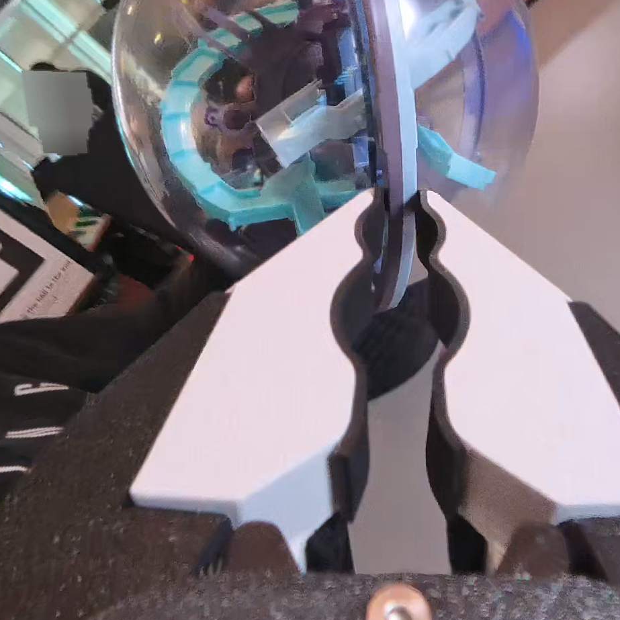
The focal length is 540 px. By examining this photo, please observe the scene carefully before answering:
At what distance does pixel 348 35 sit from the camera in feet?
0.45

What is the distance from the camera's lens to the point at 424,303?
44.0cm

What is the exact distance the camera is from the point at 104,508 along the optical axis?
71 mm

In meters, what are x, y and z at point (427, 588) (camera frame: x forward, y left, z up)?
(0.055, -0.012, -0.026)

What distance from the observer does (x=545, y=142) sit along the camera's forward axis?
478 millimetres

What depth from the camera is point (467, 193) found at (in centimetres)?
15.7

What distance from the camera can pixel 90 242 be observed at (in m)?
3.43

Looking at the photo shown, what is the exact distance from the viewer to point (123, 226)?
4005 millimetres

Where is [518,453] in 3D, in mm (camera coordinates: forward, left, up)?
(68, -27, -18)

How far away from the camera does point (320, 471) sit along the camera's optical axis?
72 millimetres

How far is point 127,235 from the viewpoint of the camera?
3.98m

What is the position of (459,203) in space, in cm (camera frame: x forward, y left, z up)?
(15.8, -4.7, 3.4)
